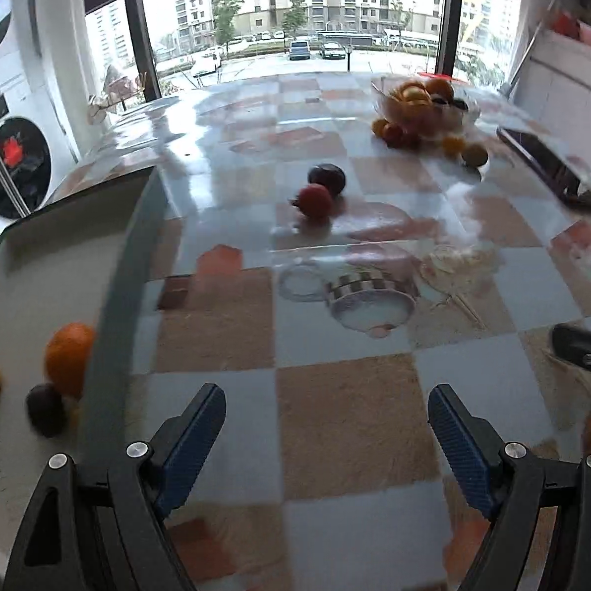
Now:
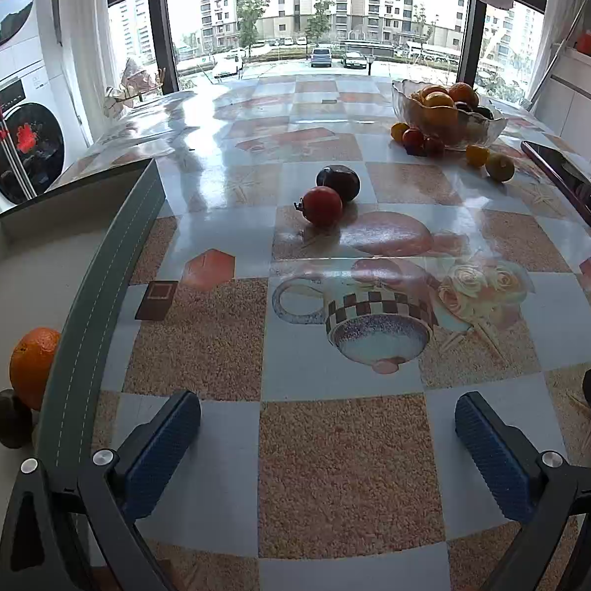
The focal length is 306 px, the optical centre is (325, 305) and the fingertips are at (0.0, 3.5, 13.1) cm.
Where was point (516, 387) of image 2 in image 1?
[493, 346]
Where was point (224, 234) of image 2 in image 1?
[228, 231]
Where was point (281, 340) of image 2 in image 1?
[288, 317]
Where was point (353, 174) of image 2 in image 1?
[339, 171]
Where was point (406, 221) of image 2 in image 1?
[389, 209]
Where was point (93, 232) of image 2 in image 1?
[100, 237]
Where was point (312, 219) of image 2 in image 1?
[306, 213]
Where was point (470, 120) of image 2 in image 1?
[445, 112]
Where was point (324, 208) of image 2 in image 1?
[316, 203]
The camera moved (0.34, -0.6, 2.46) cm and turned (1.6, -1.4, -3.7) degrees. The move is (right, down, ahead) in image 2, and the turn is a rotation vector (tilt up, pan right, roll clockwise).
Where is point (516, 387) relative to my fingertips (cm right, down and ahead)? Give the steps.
Same point in image 1: (493, 346)
Lens distortion: too large to triangulate
Depth by eye ~ 11.5 cm
Right of the camera ~ 8.6 cm
Down from the camera ~ 3.7 cm
Offset = (right, down, depth) - fingertips = (8.6, 3.7, 11.5) - (0.0, 3.5, 13.1) = (8.6, 0.2, -1.6) cm
Is that point where the fingertips would close? no
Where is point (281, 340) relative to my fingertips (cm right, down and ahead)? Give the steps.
Same point in image 1: (288, 317)
Lens distortion: small
Corrected for the turn = (288, 317) rotated by (-1.6, 1.4, 3.7) degrees = (295, 323)
Disparity in y = 323 - 340 = -17 px
Pixels from centre = 323 - 305 = 18 px
Depth = (focal length * move down - pixels from centre * move ahead) / disparity = (306 * (-0.6) - 18 * 2.46) / (-17) = (-183.6 - 44.28) / (-17) = -227.88 / (-17) = 13.4 cm
Right of the camera = (x - centre x) * depth / focal length = (281 - 325) * 13.4 / 306 = -1.9 cm
Down from the camera = (y - centre y) * depth / focal length = (340 - 305) * 13.4 / 306 = 1.5 cm
Offset = (right, down, depth) - fingertips = (-1.9, 1.5, 13.4) - (0.0, 3.5, 13.1) = (-1.9, -2.0, 0.3) cm
Is that point where the fingertips would close? maybe
